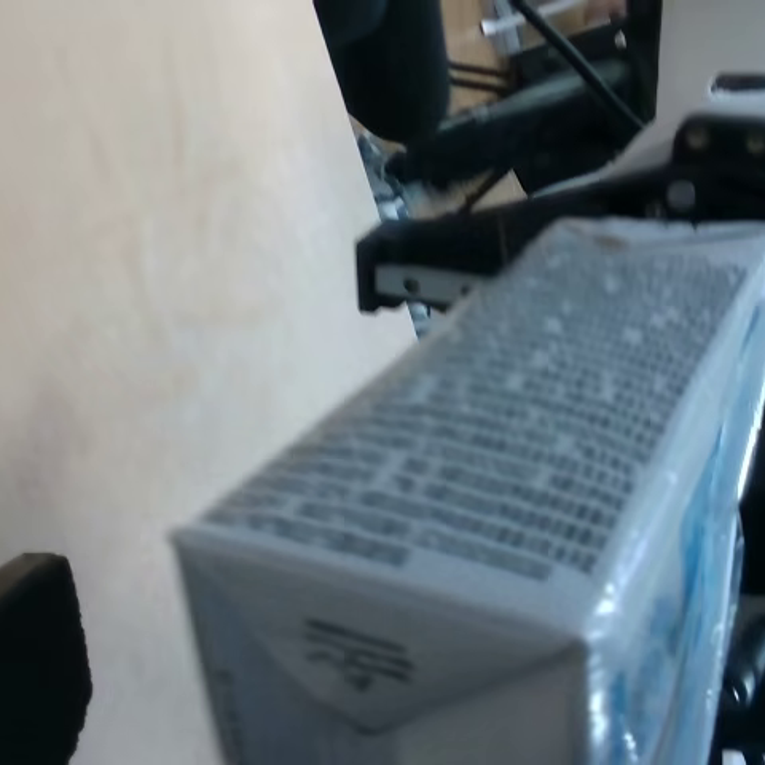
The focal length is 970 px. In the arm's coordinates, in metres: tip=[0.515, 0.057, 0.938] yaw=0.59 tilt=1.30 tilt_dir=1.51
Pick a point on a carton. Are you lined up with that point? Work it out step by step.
Carton: pixel (542, 462)
Spot straight below the gripper: left of the picture
Error right in the picture ≈ -0.032 m (measured in the arm's xy plane; from this camera angle, the point appears right of the landing spot)
Error up in the picture ≈ 0.005 m
Picture right, in the arm's axes = (cos(yaw), sin(yaw)) = (cos(0.59), sin(0.59)) = (0.831, 0.556)
Picture up, in the arm's axes = (-sin(yaw), cos(yaw)) = (-0.556, 0.831)
Move = error right × picture right + error up × picture up = -0.032 × (0.831, 0.556) + 0.005 × (-0.556, 0.831) = (-0.029, -0.014) m
New position = tip + move = (0.515, 0.057) + (-0.029, -0.014) = (0.486, 0.043) m
Length of the move = √((-0.029)² + (-0.014)²) = 0.032 m
Lined up (within 0.02 m)? 0.032 ≥ 0.02, so no
